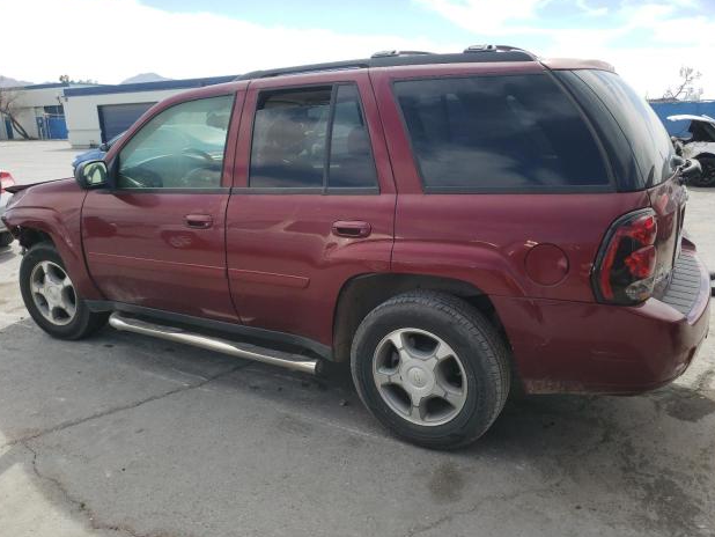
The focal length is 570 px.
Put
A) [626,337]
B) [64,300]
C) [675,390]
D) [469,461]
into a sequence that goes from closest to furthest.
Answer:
[626,337] → [469,461] → [675,390] → [64,300]

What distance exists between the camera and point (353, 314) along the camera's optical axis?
309 cm

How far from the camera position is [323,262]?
2975mm

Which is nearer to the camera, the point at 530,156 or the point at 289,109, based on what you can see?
the point at 530,156

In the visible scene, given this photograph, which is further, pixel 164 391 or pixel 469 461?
pixel 164 391

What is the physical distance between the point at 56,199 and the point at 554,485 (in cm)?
375

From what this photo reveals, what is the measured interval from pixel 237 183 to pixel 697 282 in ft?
8.24

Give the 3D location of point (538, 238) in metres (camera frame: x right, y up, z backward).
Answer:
(0.76, 0.12, -2.42)

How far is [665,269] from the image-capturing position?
2.61 metres

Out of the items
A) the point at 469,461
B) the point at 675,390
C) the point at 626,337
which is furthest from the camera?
the point at 675,390

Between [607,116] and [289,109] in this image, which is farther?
[289,109]

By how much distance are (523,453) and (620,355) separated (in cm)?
77

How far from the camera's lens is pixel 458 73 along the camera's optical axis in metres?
2.72

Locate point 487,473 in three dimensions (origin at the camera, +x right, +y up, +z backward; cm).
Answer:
(61, -97, -271)

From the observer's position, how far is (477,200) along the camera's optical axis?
258cm

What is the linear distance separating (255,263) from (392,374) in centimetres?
99

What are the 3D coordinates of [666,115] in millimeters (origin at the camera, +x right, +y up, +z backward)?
(12294, 6088, -22826)

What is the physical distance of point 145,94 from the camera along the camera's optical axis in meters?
35.3

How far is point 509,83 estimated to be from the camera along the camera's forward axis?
102 inches

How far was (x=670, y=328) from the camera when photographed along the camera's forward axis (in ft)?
7.82

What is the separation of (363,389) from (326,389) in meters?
0.66

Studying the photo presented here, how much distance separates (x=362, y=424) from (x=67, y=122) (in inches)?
1781

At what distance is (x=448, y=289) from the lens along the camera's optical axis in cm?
276
